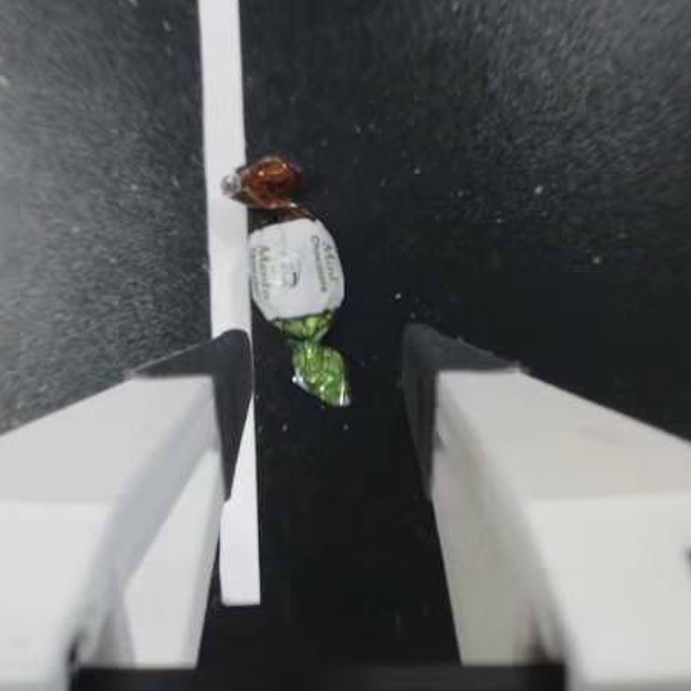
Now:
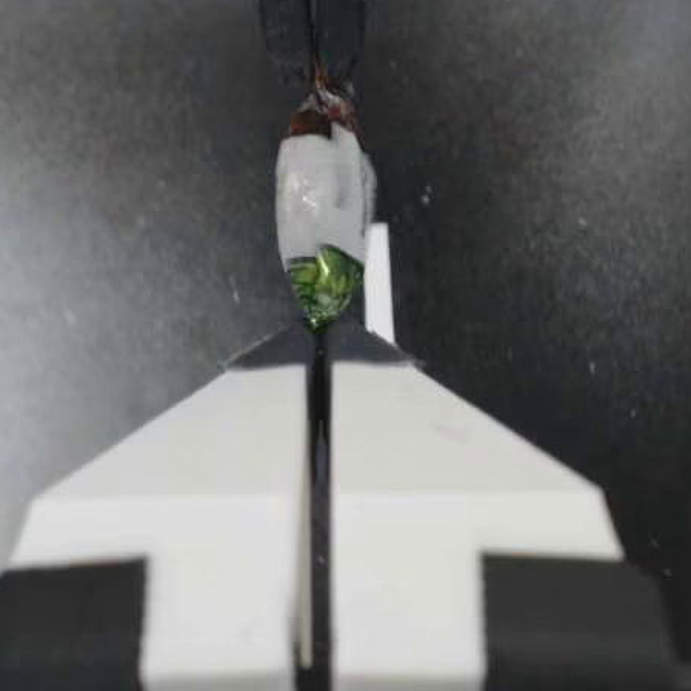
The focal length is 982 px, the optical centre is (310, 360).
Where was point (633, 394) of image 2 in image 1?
[605, 270]
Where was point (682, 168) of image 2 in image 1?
out of view
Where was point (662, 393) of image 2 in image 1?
[648, 268]
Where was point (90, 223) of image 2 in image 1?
out of view
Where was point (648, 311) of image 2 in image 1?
[635, 144]
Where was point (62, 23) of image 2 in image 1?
out of view
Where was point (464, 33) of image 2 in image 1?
out of view
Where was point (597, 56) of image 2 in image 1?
out of view
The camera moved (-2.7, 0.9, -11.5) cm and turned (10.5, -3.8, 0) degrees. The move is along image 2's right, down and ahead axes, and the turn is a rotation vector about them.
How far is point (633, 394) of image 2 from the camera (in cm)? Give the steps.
In image 1: (605, 270)
Lens distortion: small
Without the rotation = (605, 270) rotated by (-10.5, 3.8, 0) degrees = (678, 451)
Shift in y = 451 − 394 = 57 px
Pixels from centre = 451 − 360 = 91 px
Depth = (focal length × move down − pixels from centre × move ahead) / shift = (982 × 0.9 − 91 × (-11.5)) / 57 = (883.8 − (-1046.5)) / 57 = 1930.3 / 57 = 33.9 cm
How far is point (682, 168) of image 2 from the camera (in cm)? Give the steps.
In image 1: out of view, so can't triangulate
Depth ≈ 35.1 cm
